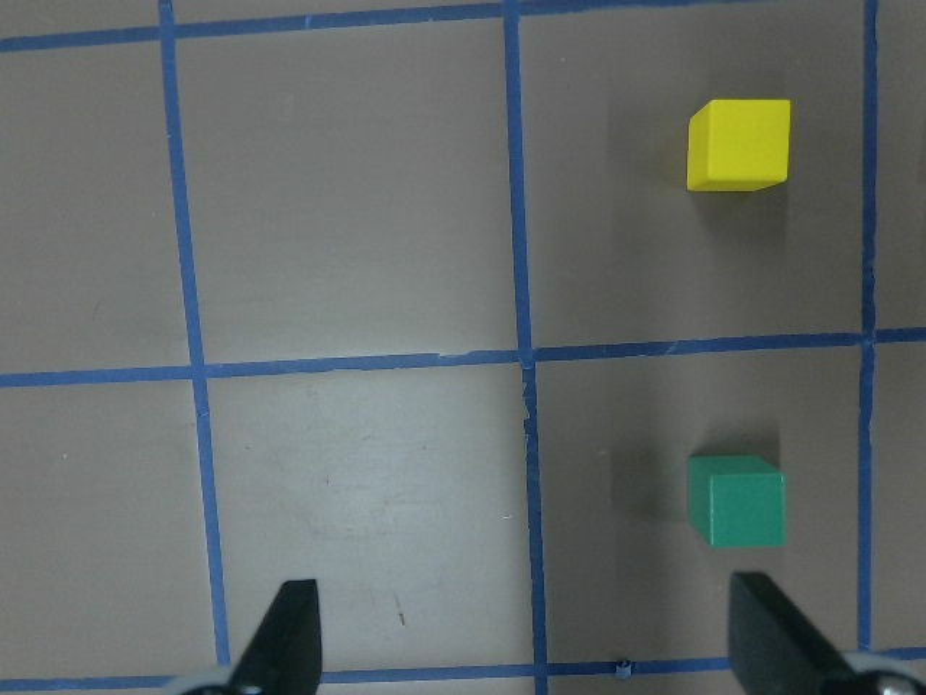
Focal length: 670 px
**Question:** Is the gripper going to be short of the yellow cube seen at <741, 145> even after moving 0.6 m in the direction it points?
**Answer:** No

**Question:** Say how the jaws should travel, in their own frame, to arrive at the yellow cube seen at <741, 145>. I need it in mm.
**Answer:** Right 156 mm, up 155 mm and forward 278 mm

